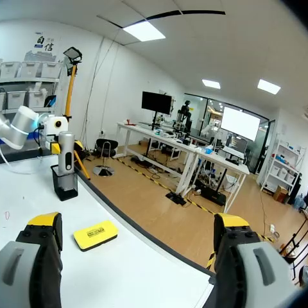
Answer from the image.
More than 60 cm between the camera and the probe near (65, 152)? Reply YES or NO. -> NO
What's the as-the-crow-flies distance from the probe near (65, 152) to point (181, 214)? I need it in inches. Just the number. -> 62.9
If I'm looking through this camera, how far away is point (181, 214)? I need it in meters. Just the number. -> 1.577
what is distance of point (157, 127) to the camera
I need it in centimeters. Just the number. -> 305.2
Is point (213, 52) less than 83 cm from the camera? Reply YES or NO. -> NO
